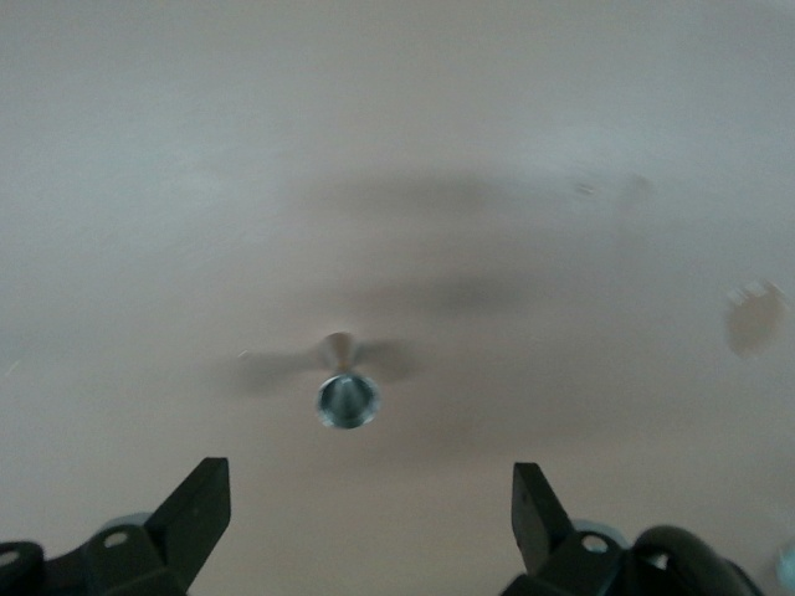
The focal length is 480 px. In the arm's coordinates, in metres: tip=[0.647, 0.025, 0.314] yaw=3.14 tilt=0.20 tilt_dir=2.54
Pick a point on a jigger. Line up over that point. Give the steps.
Jigger: at (348, 395)
Spot straight below the gripper: (335, 303)
Gap right in the image ≈ 0.003 m
Gap up in the image ≈ -0.056 m
Image right, in the arm's axes = (cos(yaw), sin(yaw)) = (cos(3.14), sin(3.14)) = (-1.000, 0.002)
Image up, in the arm's axes = (-sin(yaw), cos(yaw)) = (-0.002, -1.000)
Move = gap right × image right + gap up × image up = 0.003 × (-1.000, 0.002) + (-0.056) × (-0.002, -1.000) = (-0.003, 0.056) m
New position = tip + move = (0.647, 0.025) + (-0.003, 0.056) = (0.644, 0.081) m
Distance to move = √((-0.003)² + 0.056²) = 0.056 m
Lined up before the move (within 0.02 m)? 0.056 ≥ 0.02, so no
